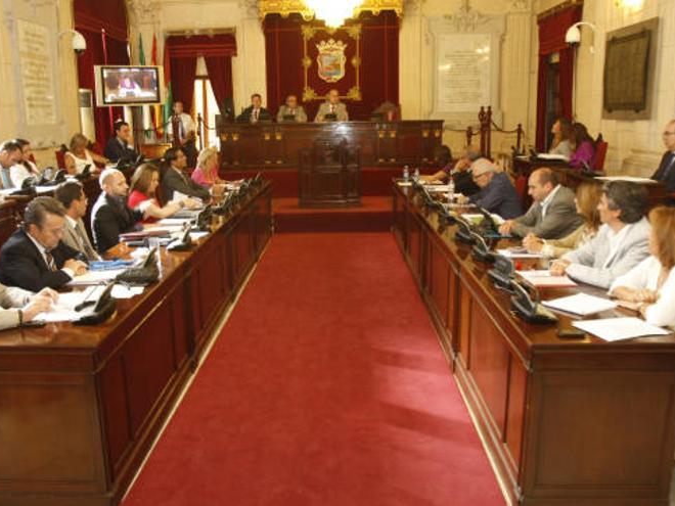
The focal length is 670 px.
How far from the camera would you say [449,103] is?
42.7 ft

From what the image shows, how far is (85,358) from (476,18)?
11.8 m

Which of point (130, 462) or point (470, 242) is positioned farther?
point (470, 242)

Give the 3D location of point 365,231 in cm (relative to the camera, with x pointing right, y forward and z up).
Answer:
(37, 896, 28)

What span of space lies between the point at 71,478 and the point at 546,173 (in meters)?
3.70

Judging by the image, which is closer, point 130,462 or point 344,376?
point 130,462

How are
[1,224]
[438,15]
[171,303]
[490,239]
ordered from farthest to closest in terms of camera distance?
1. [438,15]
2. [1,224]
3. [490,239]
4. [171,303]

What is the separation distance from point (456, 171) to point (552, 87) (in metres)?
5.17

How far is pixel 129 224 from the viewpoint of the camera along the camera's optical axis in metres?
5.09

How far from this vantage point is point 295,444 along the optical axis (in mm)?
3263

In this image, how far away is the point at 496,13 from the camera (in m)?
12.6

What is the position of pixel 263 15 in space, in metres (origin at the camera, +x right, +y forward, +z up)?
(-1.35, 12.21, 4.31)

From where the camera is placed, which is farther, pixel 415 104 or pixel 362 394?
pixel 415 104

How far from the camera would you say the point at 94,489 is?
2635mm

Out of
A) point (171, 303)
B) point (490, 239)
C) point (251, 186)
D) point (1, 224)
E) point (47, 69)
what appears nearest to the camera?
point (171, 303)

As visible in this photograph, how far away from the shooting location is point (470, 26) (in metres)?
12.7

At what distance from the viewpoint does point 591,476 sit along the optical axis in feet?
8.59

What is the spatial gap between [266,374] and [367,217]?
5049 mm

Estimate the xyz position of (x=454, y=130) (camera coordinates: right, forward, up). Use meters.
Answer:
(2.24, 13.03, 2.35)

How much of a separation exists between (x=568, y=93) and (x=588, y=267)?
8.15m

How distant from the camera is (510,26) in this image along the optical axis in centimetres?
1265

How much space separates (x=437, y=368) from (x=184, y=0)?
417 inches

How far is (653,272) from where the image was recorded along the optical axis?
121 inches
